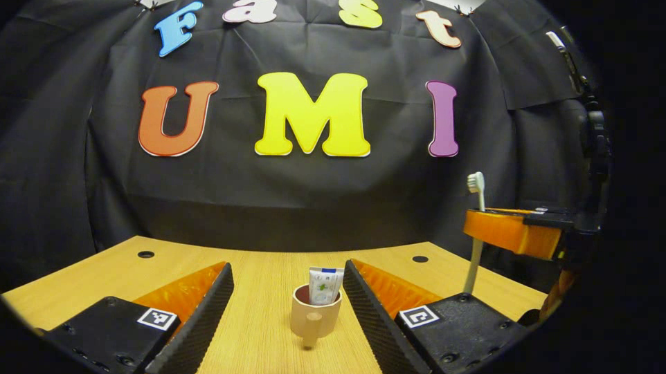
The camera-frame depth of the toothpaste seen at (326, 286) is 0.275 m.
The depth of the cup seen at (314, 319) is 0.255 m.
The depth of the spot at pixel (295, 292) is 0.291 m.
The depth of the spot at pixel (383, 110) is 0.656 m.
